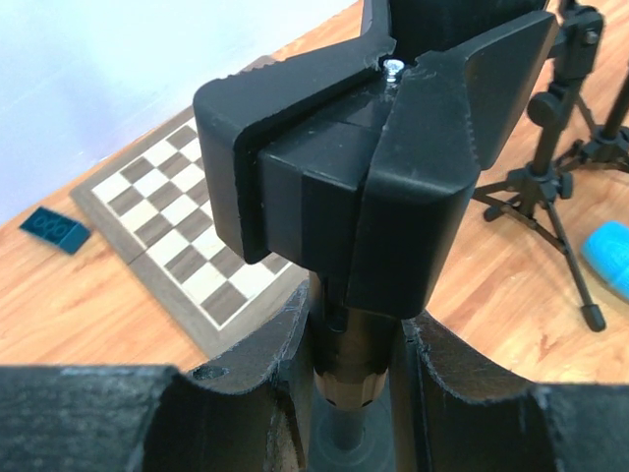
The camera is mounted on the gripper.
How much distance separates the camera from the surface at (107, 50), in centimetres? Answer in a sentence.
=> Measured from the camera, the surface at (107, 50) is 48.2cm away.
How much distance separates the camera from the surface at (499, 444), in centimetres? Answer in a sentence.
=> Measured from the camera, the surface at (499, 444) is 4.0cm away.
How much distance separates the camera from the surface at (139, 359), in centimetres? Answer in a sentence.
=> Measured from the camera, the surface at (139, 359) is 38.7cm away.
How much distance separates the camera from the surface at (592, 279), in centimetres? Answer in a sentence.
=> Measured from the camera, the surface at (592, 279) is 33.1cm away.
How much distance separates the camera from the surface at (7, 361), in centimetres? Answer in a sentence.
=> Measured from the camera, the surface at (7, 361) is 41.6cm away.
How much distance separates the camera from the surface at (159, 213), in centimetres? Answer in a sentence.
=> Measured from the camera, the surface at (159, 213) is 44.3cm away.
